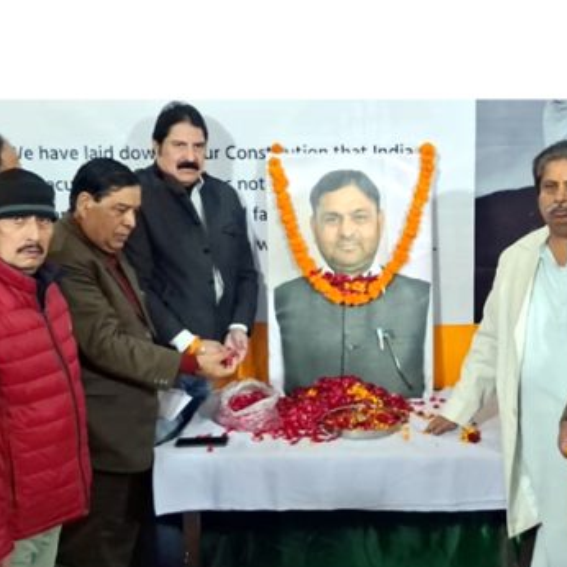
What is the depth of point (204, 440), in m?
3.096
